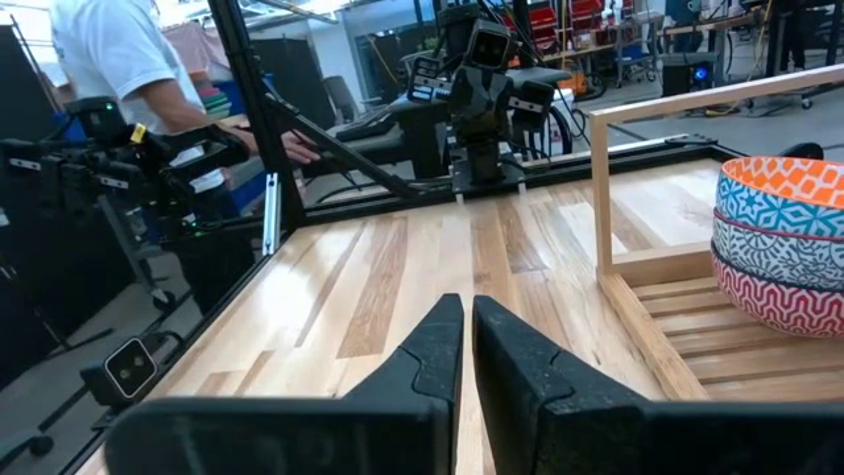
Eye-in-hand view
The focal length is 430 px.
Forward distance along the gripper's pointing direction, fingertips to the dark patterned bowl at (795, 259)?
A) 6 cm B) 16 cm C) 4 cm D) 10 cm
B) 16 cm
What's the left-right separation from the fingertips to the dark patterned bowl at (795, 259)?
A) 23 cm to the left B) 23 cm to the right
B) 23 cm to the right
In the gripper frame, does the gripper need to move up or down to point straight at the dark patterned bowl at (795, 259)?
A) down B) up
A) down
